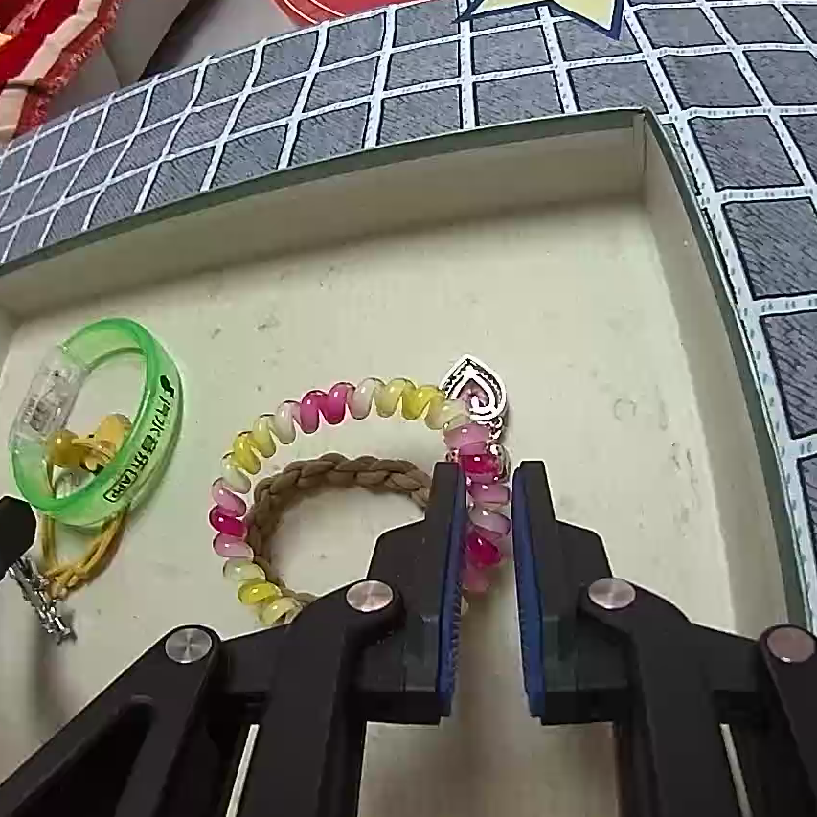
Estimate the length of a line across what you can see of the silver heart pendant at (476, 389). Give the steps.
Real size ≈ 2.0 cm
Edge pixels: (451, 366), (508, 419)
Size in pixels = √((508 - 451)² + (419 - 366)²) = 78 px
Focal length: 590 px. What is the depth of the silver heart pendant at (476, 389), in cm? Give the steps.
Distance from the camera = focal length × real size / size in pixels = 590 × 2.0 / 78 = 15.1 cm
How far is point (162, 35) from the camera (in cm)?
131.1
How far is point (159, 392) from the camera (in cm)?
16.0
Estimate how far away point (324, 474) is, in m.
0.147
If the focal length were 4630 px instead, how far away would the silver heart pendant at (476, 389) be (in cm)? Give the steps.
Distance from the camera = focal length × real size / size in pixels = 4630 × 2.0 / 78 = 118.7 cm
